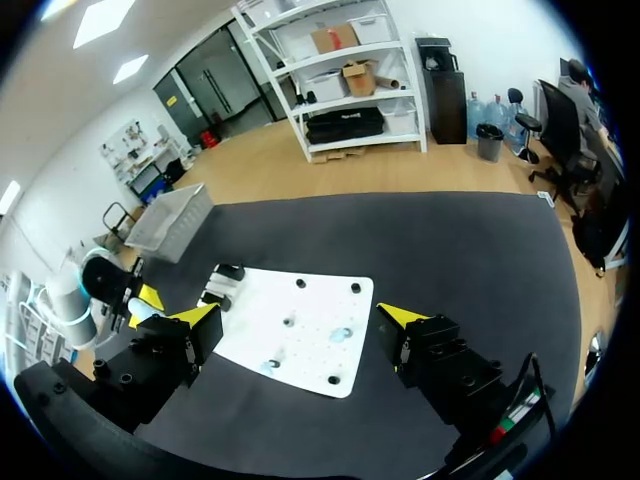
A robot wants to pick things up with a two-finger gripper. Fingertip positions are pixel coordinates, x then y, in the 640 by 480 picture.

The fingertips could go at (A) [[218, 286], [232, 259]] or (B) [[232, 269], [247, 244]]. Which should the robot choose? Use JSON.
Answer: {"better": "A", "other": "finger_hits_object"}

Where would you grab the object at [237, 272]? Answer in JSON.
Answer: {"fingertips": [[230, 285], [237, 263]]}

